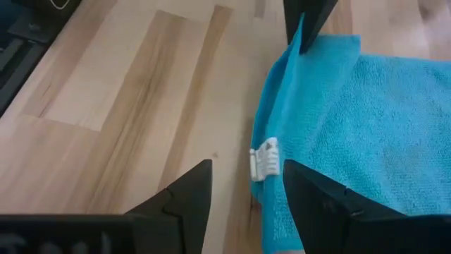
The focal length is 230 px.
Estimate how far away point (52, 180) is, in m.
0.120
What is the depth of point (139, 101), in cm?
14.7
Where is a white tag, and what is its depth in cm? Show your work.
Position in the image: (265, 168)
Endpoints: (263, 143), (265, 177)
Size in the image = √((265 − 263)² + (177 − 143)²) = 34 px
Real size ≈ 2.0 cm
Distance = focal length × real size / size in the image = 230 × 2.0 / 34 = 13.5 cm
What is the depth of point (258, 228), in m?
0.131
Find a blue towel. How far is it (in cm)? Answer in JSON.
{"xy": [354, 111], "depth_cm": 17.4}
